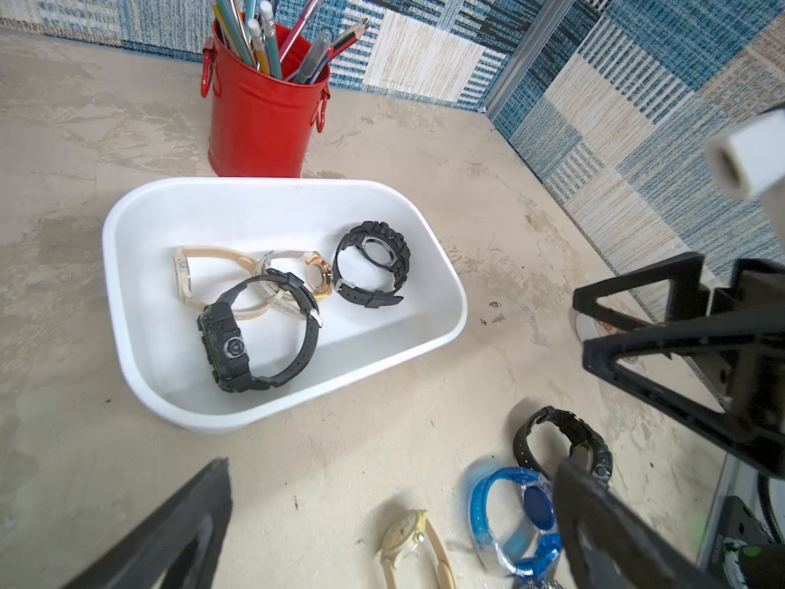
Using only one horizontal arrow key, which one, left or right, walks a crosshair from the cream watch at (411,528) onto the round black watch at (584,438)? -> right
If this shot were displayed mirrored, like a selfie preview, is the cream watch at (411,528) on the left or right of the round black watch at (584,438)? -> right
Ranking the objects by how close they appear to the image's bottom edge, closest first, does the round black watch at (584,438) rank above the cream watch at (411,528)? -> no
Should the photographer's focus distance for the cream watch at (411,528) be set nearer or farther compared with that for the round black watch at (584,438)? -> nearer
